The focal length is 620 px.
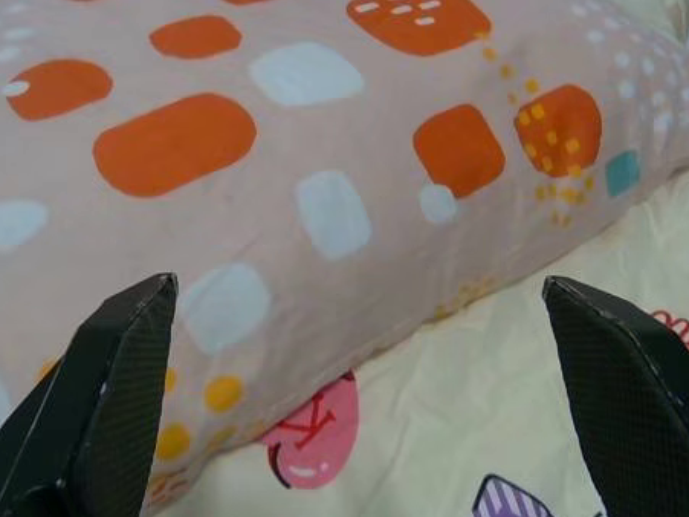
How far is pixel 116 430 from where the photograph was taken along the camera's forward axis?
0.261 ft

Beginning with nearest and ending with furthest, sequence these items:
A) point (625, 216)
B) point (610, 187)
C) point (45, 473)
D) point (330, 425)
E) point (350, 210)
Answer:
1. point (45, 473)
2. point (350, 210)
3. point (330, 425)
4. point (610, 187)
5. point (625, 216)

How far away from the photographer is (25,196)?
0.845ft

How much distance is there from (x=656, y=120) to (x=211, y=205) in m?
0.334

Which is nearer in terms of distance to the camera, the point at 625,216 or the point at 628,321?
the point at 628,321

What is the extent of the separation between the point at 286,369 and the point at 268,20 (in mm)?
199

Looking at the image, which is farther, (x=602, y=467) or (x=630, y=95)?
(x=630, y=95)

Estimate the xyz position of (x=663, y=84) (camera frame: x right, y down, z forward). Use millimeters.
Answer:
(232, -126, 444)

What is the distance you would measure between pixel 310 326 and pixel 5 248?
13.6 cm

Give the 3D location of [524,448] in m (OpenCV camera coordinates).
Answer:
(0.100, 0.104, 0.350)

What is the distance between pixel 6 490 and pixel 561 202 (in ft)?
1.227

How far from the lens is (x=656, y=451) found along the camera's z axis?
8.0 centimetres

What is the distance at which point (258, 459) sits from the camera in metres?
0.313

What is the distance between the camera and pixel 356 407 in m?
0.339

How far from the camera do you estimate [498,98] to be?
36.6 centimetres

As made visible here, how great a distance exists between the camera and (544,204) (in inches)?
15.00

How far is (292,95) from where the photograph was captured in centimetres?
31.5

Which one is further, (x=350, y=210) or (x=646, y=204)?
(x=646, y=204)

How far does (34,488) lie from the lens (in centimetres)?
6.4

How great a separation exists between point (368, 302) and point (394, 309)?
2.2 centimetres

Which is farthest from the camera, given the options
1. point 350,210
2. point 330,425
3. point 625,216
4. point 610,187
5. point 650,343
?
point 625,216

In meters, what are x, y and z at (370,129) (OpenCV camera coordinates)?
(0.015, -0.068, 0.320)

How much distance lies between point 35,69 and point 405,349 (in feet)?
0.829
